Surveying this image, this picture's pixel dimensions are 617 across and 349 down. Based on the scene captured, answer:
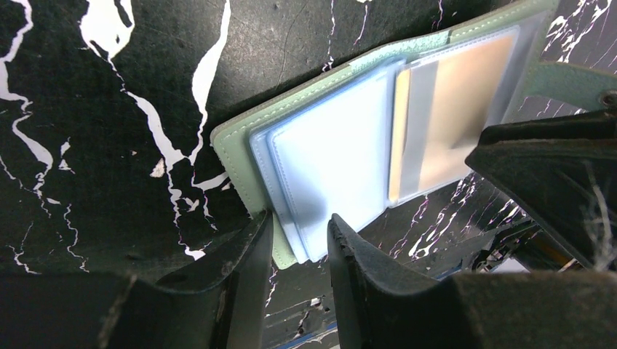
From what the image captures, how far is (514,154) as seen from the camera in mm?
141

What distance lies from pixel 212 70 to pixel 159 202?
0.176ft

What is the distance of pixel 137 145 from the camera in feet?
0.327

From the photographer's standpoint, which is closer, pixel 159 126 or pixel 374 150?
pixel 159 126

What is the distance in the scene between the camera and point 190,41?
0.088 m

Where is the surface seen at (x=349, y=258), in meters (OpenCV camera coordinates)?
(0.013, 0.022, 0.086)

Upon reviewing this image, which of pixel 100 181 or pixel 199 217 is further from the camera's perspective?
pixel 199 217

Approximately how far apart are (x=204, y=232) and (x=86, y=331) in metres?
0.111

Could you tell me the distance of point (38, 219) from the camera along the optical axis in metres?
0.098

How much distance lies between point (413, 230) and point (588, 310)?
23.3 cm

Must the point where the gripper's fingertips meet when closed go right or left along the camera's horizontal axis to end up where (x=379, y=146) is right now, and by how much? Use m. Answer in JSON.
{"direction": "right", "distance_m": 0.039}

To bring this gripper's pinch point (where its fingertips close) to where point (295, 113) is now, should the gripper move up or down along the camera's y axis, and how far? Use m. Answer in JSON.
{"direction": "up", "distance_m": 0.041}

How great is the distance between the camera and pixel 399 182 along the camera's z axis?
0.178 meters

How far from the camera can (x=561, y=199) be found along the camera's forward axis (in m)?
0.136

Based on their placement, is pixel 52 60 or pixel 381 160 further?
pixel 381 160

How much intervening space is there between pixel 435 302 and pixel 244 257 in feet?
0.198

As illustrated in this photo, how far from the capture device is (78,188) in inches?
3.88

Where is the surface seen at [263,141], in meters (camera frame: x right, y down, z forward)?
(-0.014, -0.013, 0.114)

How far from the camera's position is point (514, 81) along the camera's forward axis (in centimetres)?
15.3

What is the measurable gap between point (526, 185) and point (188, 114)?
0.148 meters

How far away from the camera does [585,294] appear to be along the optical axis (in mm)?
32

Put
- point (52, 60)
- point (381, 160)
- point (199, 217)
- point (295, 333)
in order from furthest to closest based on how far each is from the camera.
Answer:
point (295, 333) → point (381, 160) → point (199, 217) → point (52, 60)

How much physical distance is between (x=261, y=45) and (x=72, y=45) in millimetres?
50

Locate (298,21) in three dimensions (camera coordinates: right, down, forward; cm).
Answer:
(-0.1, -5.0, 10.0)

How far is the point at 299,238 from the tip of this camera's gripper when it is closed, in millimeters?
17

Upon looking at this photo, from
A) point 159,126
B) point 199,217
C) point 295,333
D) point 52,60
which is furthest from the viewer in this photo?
point 295,333

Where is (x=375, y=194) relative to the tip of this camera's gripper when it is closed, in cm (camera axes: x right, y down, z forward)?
(4.2, -0.8, 2.5)
